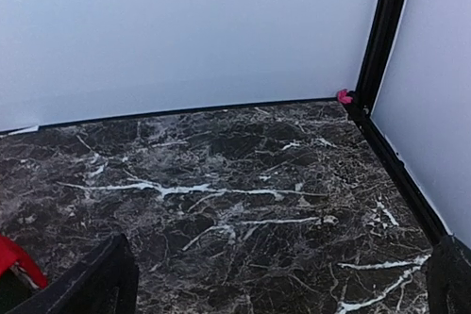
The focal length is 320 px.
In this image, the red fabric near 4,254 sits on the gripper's left.
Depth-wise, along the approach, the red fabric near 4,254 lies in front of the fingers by 4.3 cm.
